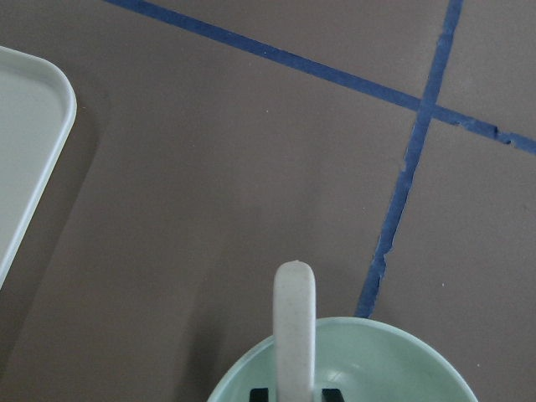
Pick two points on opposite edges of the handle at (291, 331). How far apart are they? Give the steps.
True span ≈ 1.6 cm
Endpoints: (273, 331), (315, 331)
Span in pixels = 315 - 273 = 42 px
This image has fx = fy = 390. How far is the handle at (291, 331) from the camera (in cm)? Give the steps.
Depth = focal length × true span / span in pixels = 390 × 1.6 / 42 = 14.9 cm
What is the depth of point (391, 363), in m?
0.206
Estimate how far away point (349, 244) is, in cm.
23.9
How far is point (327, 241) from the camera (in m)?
0.239
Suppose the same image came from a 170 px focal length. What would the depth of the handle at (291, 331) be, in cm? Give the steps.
Depth = focal length × true span / span in pixels = 170 × 1.6 / 42 = 6.5 cm
